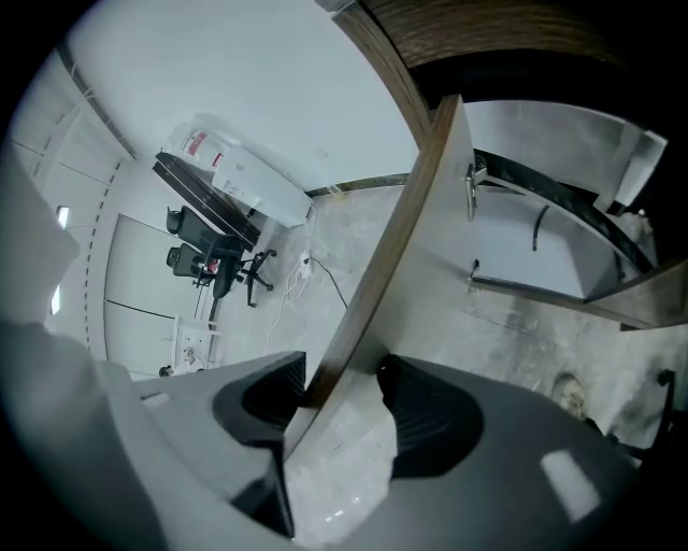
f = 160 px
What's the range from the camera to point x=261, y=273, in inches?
68.8 inches
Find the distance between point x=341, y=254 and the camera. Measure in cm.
106.5 centimeters
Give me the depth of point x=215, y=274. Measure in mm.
1538 millimeters
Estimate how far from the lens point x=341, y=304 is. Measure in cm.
95.0 centimeters
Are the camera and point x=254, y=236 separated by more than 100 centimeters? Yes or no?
yes
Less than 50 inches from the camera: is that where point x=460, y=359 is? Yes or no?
yes
